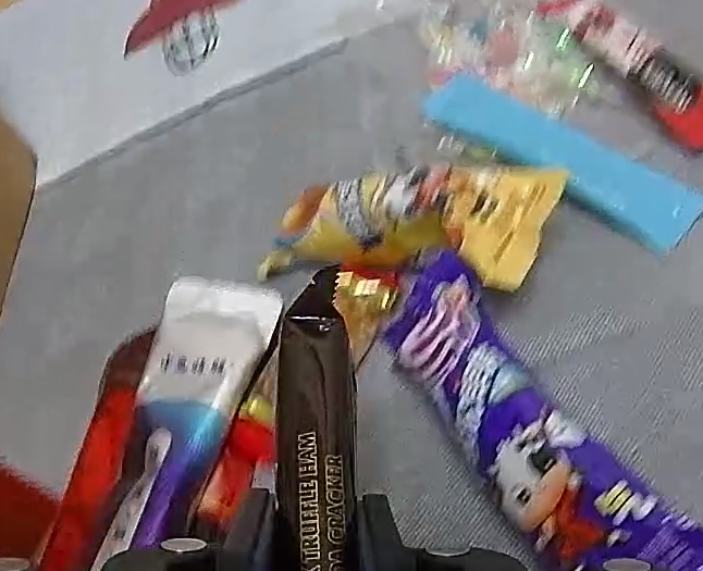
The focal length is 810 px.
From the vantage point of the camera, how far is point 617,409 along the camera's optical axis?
0.200 meters

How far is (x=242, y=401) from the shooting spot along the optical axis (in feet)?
0.781

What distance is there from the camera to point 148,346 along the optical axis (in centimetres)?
28.0

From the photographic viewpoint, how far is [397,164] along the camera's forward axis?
0.295 metres

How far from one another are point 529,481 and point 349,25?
0.824 ft

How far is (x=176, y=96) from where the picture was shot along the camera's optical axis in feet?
1.304

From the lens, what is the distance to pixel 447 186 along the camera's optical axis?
23.2 cm

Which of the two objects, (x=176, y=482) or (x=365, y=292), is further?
(x=365, y=292)

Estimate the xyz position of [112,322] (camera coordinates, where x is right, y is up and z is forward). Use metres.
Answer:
(-0.094, -0.014, 0.309)

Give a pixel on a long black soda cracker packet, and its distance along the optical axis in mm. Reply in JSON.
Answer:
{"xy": [317, 462], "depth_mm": 132}

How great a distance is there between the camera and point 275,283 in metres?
0.285

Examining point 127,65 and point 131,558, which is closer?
point 131,558

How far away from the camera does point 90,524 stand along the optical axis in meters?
0.233

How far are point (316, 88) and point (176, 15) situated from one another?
11.2 cm

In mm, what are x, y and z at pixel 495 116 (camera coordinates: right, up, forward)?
(50, 58, 274)

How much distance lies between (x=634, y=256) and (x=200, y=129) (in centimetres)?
21.9

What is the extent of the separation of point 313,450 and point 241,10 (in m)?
0.318

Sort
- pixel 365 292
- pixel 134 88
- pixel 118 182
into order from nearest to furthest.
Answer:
1. pixel 365 292
2. pixel 118 182
3. pixel 134 88
